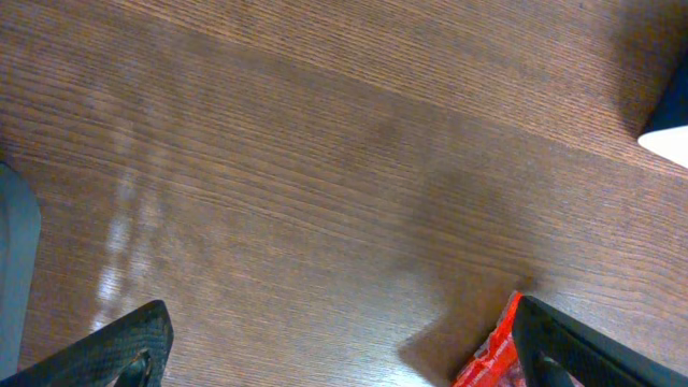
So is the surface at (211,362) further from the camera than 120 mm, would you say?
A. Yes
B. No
A

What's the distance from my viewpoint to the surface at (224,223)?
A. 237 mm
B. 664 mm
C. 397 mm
A

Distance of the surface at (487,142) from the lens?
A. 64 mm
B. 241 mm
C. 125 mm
B

